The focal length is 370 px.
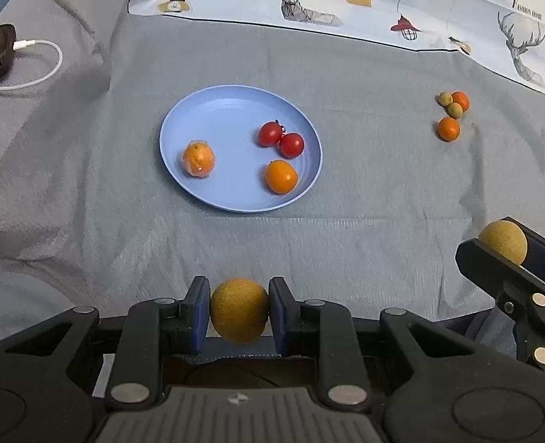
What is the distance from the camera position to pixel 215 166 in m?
0.426

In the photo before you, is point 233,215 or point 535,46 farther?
point 535,46

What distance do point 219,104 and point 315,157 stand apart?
14.4 centimetres

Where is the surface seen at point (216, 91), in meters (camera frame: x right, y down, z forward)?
(-0.073, -0.170, 0.459)

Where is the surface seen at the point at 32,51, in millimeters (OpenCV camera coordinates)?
(-227, -160, 271)

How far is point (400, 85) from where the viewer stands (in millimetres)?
580

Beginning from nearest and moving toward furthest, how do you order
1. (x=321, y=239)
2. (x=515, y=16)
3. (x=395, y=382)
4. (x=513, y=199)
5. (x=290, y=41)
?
(x=395, y=382)
(x=321, y=239)
(x=513, y=199)
(x=290, y=41)
(x=515, y=16)

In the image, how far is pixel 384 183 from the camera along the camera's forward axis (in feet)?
1.538

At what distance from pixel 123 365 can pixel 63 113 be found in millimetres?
352

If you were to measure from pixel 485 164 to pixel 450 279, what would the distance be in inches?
9.09

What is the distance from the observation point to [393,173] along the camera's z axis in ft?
1.572

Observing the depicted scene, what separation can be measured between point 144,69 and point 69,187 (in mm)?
254

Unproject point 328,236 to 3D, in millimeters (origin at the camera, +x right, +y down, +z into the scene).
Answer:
(64, 17, 416)

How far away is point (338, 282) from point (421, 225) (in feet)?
0.468

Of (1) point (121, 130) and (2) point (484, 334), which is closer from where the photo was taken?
(2) point (484, 334)

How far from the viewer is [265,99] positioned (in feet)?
1.558

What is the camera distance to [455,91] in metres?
0.577

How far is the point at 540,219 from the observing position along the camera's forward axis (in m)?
0.492

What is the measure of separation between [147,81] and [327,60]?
29.6 centimetres

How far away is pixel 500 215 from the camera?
18.76 inches

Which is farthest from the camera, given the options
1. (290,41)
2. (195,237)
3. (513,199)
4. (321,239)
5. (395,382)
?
(290,41)

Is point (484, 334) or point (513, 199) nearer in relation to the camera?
point (484, 334)

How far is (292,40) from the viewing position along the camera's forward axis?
58.8 centimetres
